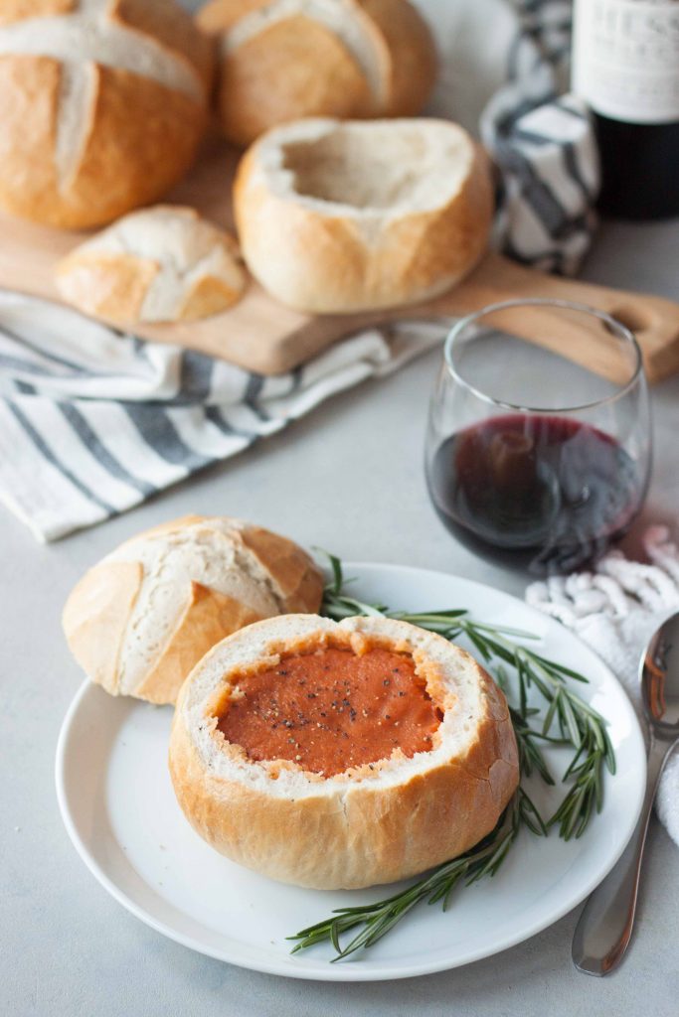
The physical width of the bread bowl at (x=303, y=749) comes out to 12.7 centimetres.
Measured point to point, the stemless wine glass at (x=540, y=433) and the white ceramic plate at (x=267, y=910) are 23.5 centimetres apart.
The estimated depth of the white ceramic plate at (x=267, y=910) from the camera is 62.4 centimetres.
Side to side, the width of the stemless wine glass at (x=540, y=433) is about 9.9 centimetres.
The real width of the white ceramic plate at (x=267, y=910) is roughly 21.4 centimetres.
The stemless wine glass at (x=540, y=433) and the bread bowl at (x=303, y=749) differ in depth, and the closer of them is the bread bowl.
